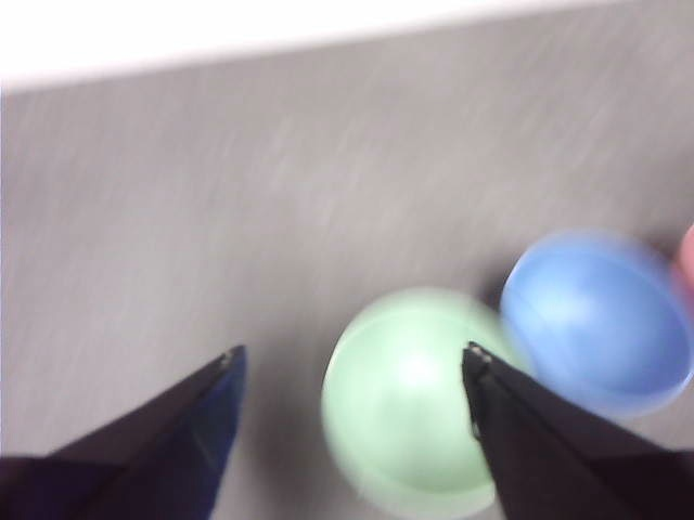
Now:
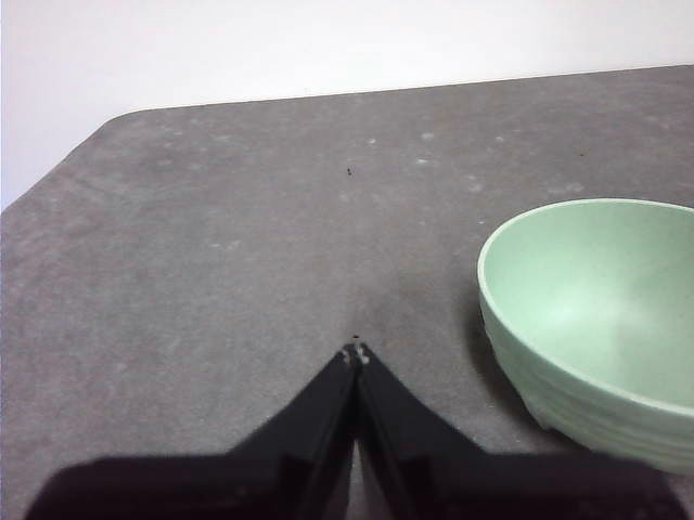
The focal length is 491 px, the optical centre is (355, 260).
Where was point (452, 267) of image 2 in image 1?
[313, 314]
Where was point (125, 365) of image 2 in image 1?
hidden
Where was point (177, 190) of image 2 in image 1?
[45, 237]
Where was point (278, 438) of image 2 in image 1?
on the gripper
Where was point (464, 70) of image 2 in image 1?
[307, 34]
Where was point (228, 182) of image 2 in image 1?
[95, 221]
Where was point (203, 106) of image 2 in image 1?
[31, 89]
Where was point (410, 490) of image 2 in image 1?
on the gripper
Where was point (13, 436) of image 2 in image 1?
out of view
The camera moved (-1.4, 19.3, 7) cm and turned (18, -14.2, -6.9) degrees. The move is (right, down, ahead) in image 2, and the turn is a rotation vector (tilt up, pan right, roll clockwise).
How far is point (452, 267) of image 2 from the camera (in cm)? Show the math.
Same point in image 1: (313, 314)
Lens distortion: small
Corrected for the turn = (313, 314) rotated by (-18, 14.2, 6.9) degrees = (421, 485)
Disparity in y = 485 - 267 = 218 px
Pixels from centre = 485 - 260 = 225 px
Depth = (focal length * move down - pixels from centre * move ahead) / disparity = (491 * 19.3 - 225 * 7) / 218 = (9476.3 - 1575) / 218 = 7901.3 / 218 = 36.2 cm
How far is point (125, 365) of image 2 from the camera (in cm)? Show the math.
Same point in image 1: hidden, so can't triangulate
Depth: about 30.6 cm
